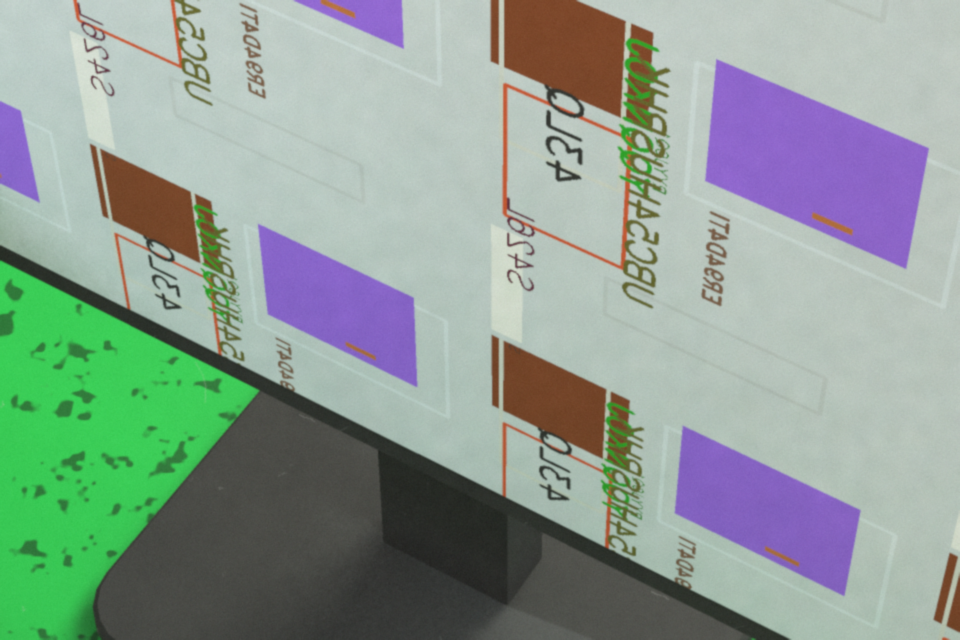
What is the depth value of the spot at column 247, row 597?
96.6 centimeters
Find the depth of the spot at column 864, row 94.
65.6 centimeters
Is the camera closer to the spot at column 30, row 290 than to the spot at column 87, row 197?
No
